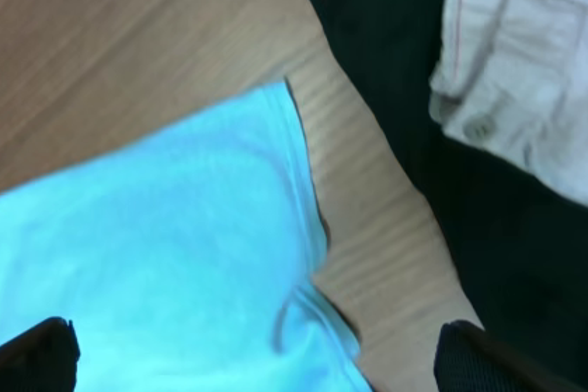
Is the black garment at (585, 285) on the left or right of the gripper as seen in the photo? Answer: right
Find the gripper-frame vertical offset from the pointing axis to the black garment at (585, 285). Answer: down 0.100 m
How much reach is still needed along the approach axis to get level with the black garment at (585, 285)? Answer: roughly 0.148 m
